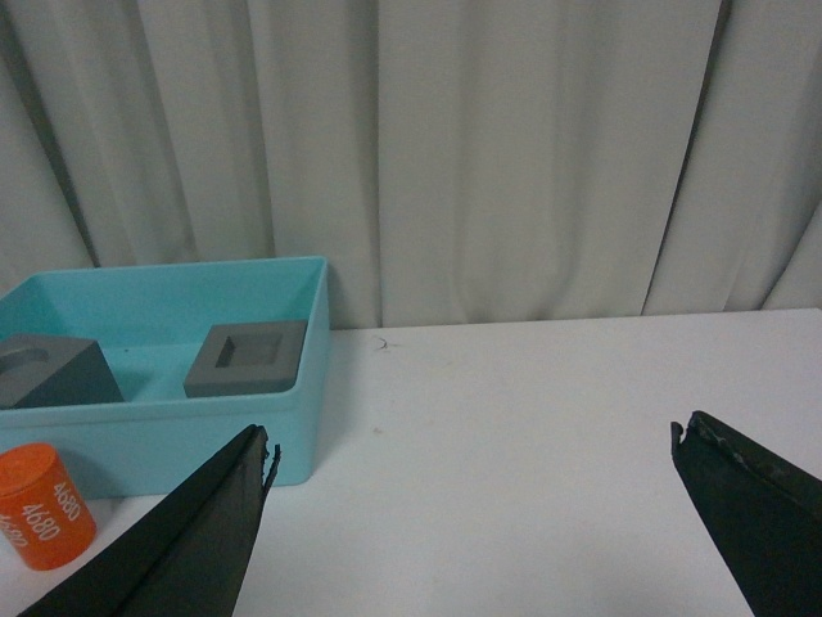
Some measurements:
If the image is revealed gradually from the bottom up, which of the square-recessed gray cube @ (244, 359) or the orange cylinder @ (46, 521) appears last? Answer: the square-recessed gray cube
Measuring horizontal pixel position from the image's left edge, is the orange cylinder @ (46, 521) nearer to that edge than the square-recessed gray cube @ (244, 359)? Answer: yes
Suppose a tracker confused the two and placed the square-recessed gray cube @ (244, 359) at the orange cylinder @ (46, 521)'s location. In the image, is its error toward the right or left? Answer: left
